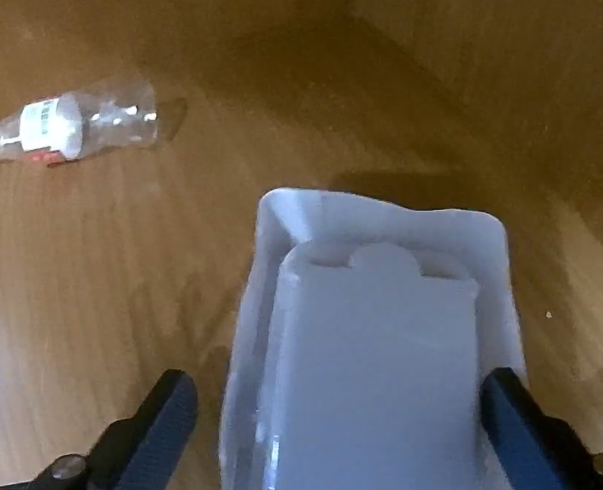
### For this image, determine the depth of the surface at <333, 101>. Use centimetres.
I'd say 21.3 centimetres.

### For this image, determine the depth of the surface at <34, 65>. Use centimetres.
I'd say 18.3 centimetres.

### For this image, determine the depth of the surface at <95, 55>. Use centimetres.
I'd say 19.7 centimetres.

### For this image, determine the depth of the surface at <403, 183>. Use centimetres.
I'd say 18.2 centimetres.

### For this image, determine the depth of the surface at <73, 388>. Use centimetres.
I'd say 13.3 centimetres.

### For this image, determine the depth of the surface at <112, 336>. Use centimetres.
I'd say 14.4 centimetres.

